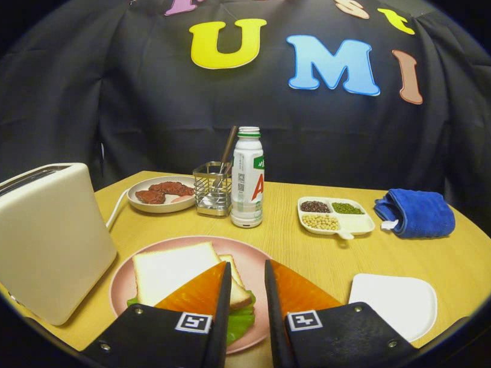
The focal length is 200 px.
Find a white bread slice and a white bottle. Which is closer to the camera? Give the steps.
White bread slice: pixel (168, 271), depth ≈ 14.7 cm
White bottle: pixel (247, 178), depth ≈ 33.7 cm
Comparison: 14.7 < 33.7
Closer to the camera: white bread slice
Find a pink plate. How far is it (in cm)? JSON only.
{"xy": [252, 251], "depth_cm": 26.6}
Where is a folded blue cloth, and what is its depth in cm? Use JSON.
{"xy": [415, 212], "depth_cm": 29.7}
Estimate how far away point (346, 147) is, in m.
0.65
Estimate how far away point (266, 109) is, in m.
0.65
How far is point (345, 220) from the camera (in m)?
0.36
